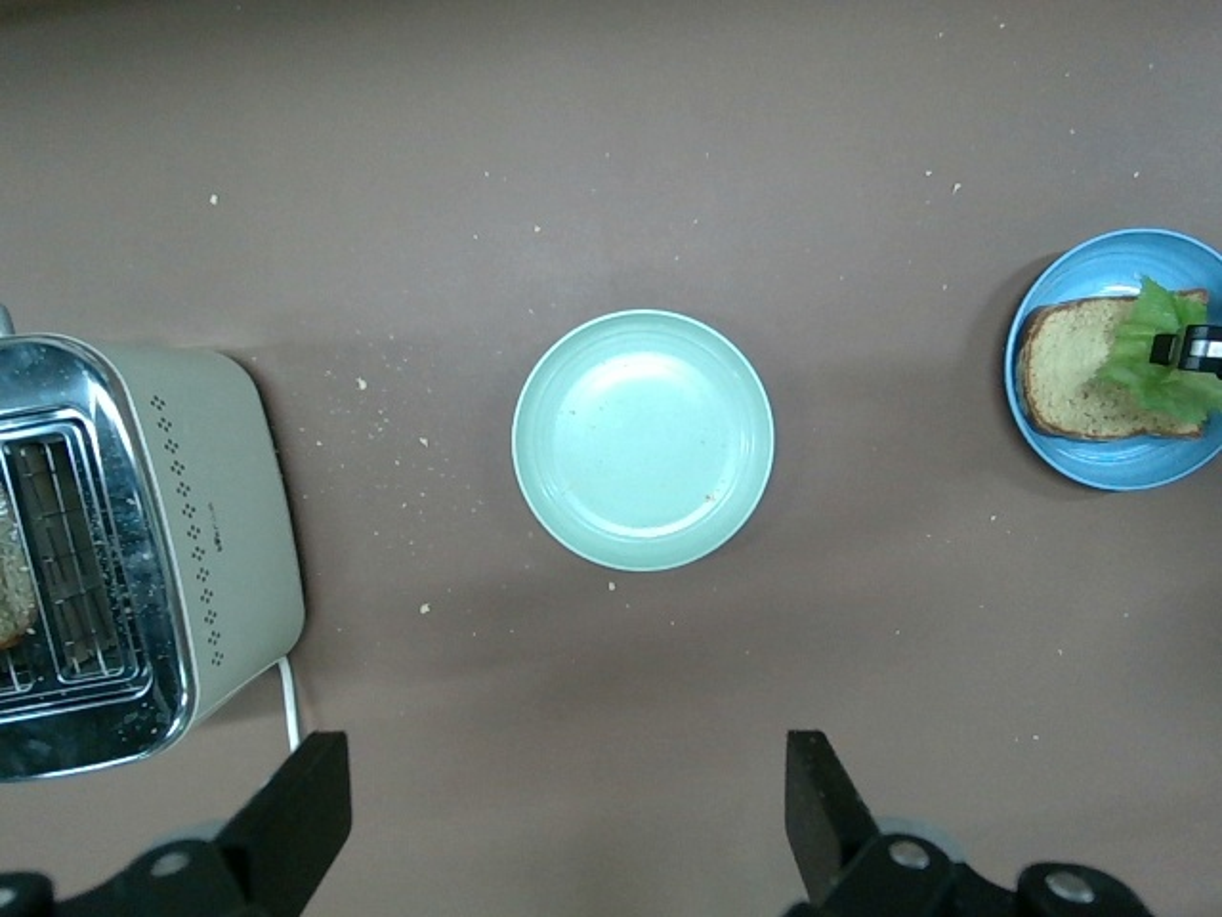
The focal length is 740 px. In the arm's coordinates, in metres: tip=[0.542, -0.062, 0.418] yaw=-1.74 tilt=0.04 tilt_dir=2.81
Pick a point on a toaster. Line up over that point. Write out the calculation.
Toaster: at (149, 581)
Going straight down, the gripper lands at: (607, 477)
Offset right in the image ≈ -0.253 m
Offset up in the image ≈ -0.028 m
Image right, in the arm's axes = (cos(yaw), sin(yaw)) = (cos(-1.74), sin(-1.74)) = (-0.168, -0.986)
Image up, in the arm's axes = (-sin(yaw), cos(yaw)) = (0.986, -0.168)
Move = offset right * image right + offset up * image up = -0.253 * (-0.168, -0.986) + (-0.028) * (0.986, -0.168) = (0.015, 0.254) m
New position = tip + move = (0.542, -0.062) + (0.015, 0.254) = (0.557, 0.192) m
Distance to move = sqrt(0.015^2 + 0.254^2) = 0.254 m
Lined up to begin with (within 0.02 m)? 0.254 >= 0.02, so no
